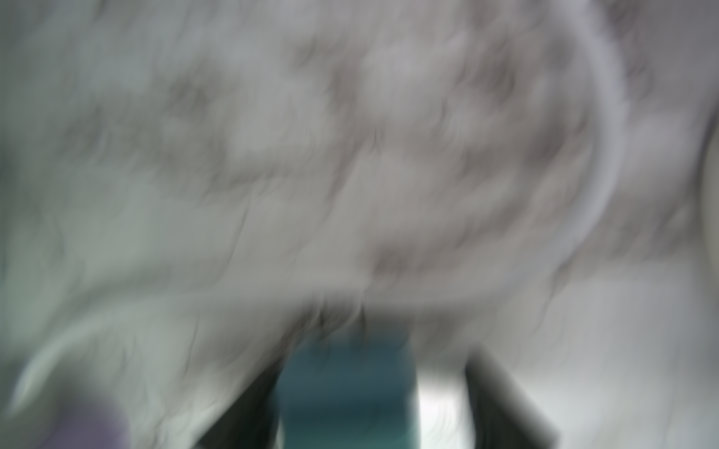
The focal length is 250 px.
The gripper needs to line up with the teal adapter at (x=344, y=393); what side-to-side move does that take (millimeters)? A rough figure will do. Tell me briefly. 6 mm to the left, more or less.
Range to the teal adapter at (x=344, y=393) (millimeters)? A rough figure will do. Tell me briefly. I'd say 66 mm.
